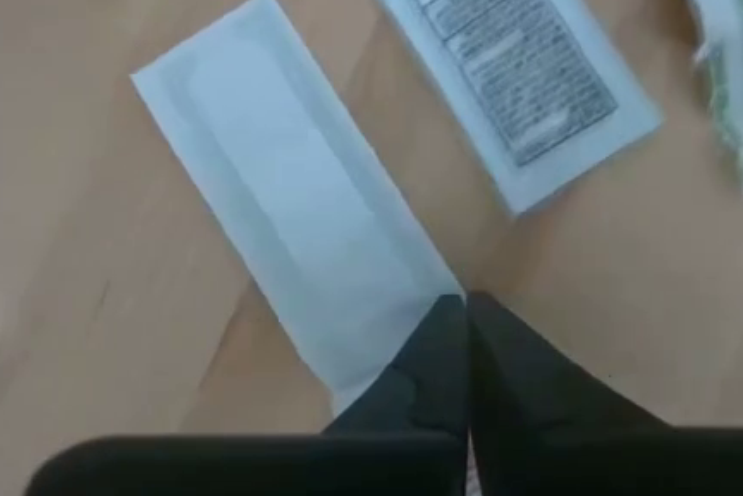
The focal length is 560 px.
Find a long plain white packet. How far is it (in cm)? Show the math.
Position in the image: (353, 276)
Edges: (233, 245), (374, 154)
Size in pixels = sqrt((374 - 233)^2 + (245 - 154)^2) = 168 px
Physical size ≈ 3.5 cm
Depth = focal length * physical size / size in pixels = 560 * 3.5 / 168 = 11.7 cm
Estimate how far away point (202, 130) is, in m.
0.12
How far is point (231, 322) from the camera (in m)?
0.12
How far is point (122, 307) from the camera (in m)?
0.12
